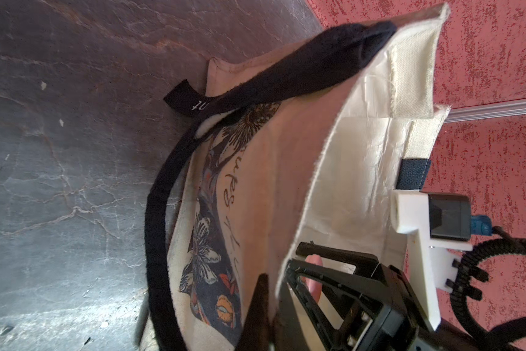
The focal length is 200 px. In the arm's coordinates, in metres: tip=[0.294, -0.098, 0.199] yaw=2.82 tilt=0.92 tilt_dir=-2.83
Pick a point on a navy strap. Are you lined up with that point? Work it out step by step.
Navy strap: at (157, 207)
Spot straight below the gripper: (246, 269)
Gap right in the image ≈ 0.010 m, after correcting for the viewing angle (in raw pixels, the point is left of the landing spot)
Gap up in the image ≈ 0.012 m
Image right, in the arm's axes = (cos(yaw), sin(yaw)) = (cos(2.82), sin(2.82)) = (-0.949, 0.316)
Image up, in the arm's axes = (-sin(yaw), cos(yaw)) = (-0.316, -0.949)
Move = gap right × image right + gap up × image up = 0.010 × (-0.949, 0.316) + 0.012 × (-0.316, -0.949) = (-0.013, -0.008) m
Target = tip + move = (0.294, -0.098) + (-0.013, -0.008) = (0.281, -0.106) m
Length of the move = √((-0.013)² + (-0.008)²) = 0.015 m
Lined up (within 0.02 m)? 0.015 < 0.02, so yes
